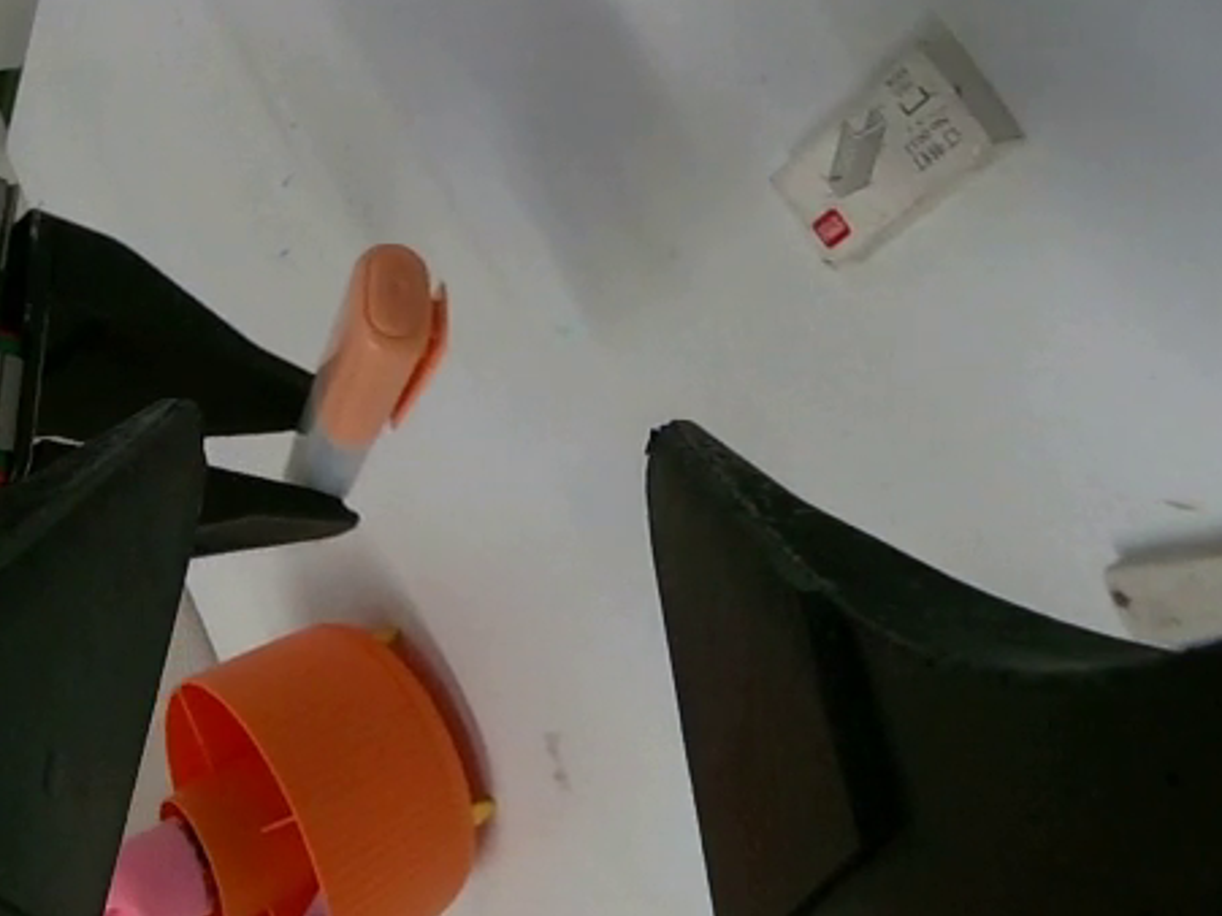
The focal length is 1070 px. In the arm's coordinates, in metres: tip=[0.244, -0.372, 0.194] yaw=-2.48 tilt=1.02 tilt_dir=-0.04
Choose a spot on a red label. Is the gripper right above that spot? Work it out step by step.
Red label: at (833, 229)
Where the gripper would land: (1014, 256)
Offset right in the image ≈ -0.039 m
Offset up in the image ≈ 0.002 m
Image right, in the arm's axes = (cos(yaw), sin(yaw)) = (cos(-2.48), sin(-2.48)) = (-0.789, -0.614)
Image up, in the arm's axes = (-sin(yaw), cos(yaw)) = (0.614, -0.789)
Move = offset right × image right + offset up × image up = -0.039 × (-0.789, -0.614) + 0.002 × (0.614, -0.789) = (0.032, 0.022) m
Goal = tip + move = (0.244, -0.372) + (0.032, 0.022) = (0.276, -0.350) m
Distance to move = √(0.032² + 0.022²) = 0.039 m
Lined up (within 0.02 m)? 0.039 ≥ 0.02, so no
